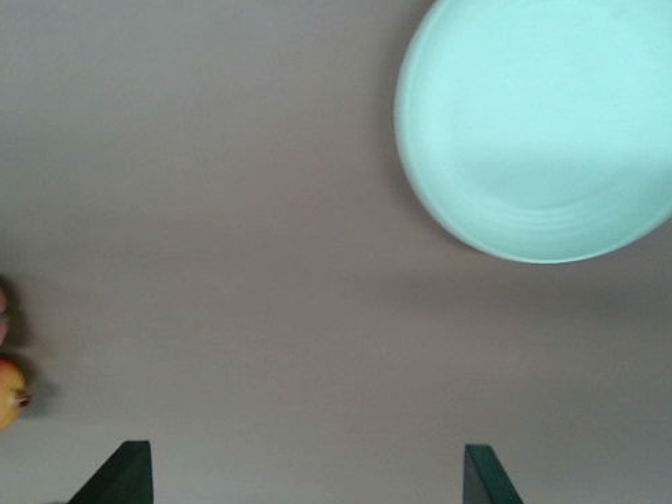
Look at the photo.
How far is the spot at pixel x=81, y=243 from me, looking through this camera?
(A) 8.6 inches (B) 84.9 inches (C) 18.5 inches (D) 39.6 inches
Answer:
(C) 18.5 inches
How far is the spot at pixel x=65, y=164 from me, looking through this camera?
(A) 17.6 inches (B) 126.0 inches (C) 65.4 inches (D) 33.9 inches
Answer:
(A) 17.6 inches
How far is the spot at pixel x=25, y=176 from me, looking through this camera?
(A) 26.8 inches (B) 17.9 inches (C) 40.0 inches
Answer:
(B) 17.9 inches
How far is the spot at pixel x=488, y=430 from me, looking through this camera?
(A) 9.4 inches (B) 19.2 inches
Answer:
(B) 19.2 inches
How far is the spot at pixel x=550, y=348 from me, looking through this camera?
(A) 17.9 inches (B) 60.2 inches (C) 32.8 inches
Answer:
(A) 17.9 inches
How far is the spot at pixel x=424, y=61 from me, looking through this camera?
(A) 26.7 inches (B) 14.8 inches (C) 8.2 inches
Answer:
(B) 14.8 inches
